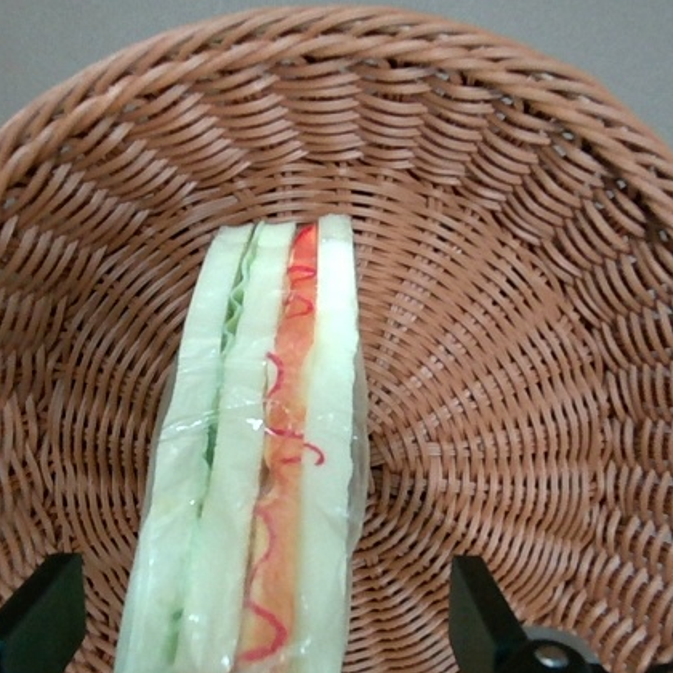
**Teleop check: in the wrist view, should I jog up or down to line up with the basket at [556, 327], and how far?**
5.5 cm up

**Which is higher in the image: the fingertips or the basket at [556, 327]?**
the basket at [556, 327]

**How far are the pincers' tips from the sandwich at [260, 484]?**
about 3.1 cm

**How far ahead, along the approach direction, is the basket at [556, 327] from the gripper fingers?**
about 7.2 cm

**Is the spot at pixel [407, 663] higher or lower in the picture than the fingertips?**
lower

